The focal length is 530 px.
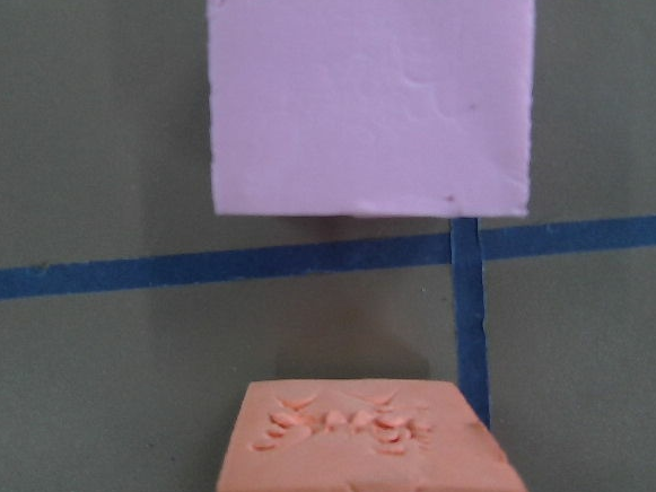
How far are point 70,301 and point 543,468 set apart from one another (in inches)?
6.36

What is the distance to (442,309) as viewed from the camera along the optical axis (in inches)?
6.55

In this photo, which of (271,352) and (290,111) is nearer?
(290,111)

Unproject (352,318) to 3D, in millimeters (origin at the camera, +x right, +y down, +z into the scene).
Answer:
(8, 23, 166)

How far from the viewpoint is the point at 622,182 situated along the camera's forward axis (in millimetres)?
162

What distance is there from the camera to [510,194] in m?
0.103

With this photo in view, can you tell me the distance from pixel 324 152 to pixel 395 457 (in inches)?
2.56

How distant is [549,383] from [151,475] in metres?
0.132

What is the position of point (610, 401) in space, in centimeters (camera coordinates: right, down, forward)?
(9.1, 5.0, 17.1)

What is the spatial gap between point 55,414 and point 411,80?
151mm

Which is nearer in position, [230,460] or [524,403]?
[230,460]

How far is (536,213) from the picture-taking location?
0.163m

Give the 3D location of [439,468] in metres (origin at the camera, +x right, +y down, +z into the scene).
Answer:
(0.023, 0.045, 0.108)

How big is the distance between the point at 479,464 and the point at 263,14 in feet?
0.326

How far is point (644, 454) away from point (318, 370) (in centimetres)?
11.0

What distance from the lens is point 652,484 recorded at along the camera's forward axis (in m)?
0.175

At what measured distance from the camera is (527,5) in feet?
0.325

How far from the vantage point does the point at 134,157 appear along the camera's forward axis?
0.159 m

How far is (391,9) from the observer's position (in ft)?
0.323

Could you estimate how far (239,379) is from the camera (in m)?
0.168

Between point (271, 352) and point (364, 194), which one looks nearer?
point (364, 194)
